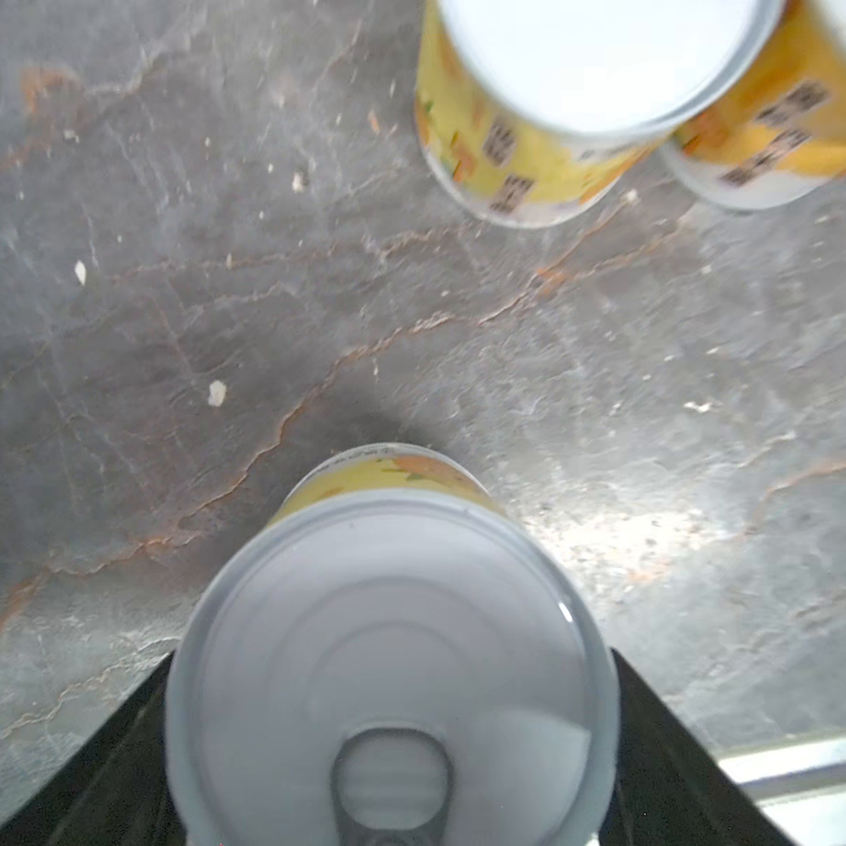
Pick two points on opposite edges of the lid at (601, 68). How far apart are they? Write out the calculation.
True size ≈ 6.0 cm
Edges: (467, 68), (746, 68)
Apparent size = 746 - 467 = 279 px
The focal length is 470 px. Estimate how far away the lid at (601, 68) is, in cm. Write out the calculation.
Distance from the camera = focal length · true size / apparent size = 470 · 6.0 / 279 = 10.1 cm
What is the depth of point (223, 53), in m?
0.16
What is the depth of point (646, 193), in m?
0.16
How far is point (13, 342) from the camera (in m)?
0.16
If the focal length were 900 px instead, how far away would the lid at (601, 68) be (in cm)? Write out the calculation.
Distance from the camera = focal length · true size / apparent size = 900 · 6.0 / 279 = 19.4 cm
